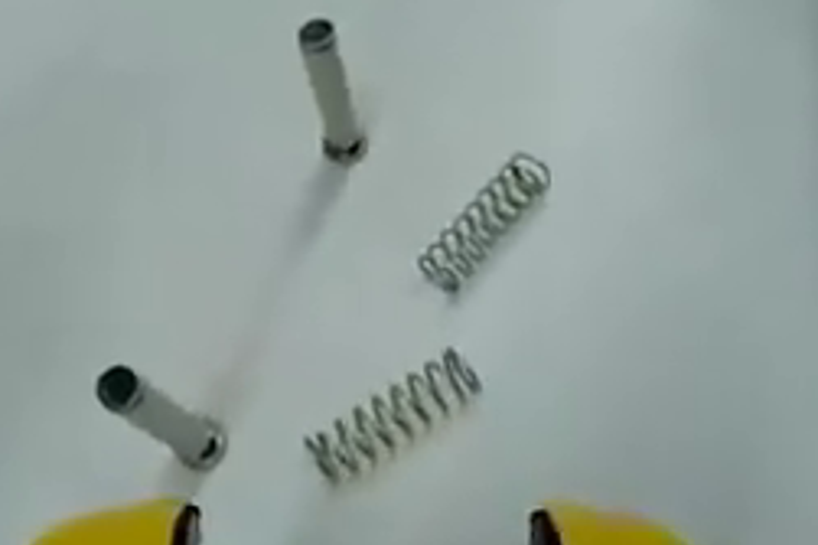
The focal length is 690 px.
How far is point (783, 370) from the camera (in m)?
0.184
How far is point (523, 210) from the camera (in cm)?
22.8
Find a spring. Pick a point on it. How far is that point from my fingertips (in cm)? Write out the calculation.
Where the fingertips would meet: pixel (396, 520), depth ≈ 11.6 cm
Spring: pixel (376, 429), depth ≈ 19.5 cm
Forward = object depth − fingertip depth = 19.5 − 11.6 = 7.9 cm
Right of the fingertips ≈ -0.4 cm
Down from the fingertips ≈ 1.0 cm
Straight-line distance = √(forward² + right² + down²) = √(7.9² + (-0.4)² + 1.0²) = 8.0 cm
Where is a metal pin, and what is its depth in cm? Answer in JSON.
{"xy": [317, 37], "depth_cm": 20.6}
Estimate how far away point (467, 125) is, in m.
0.251
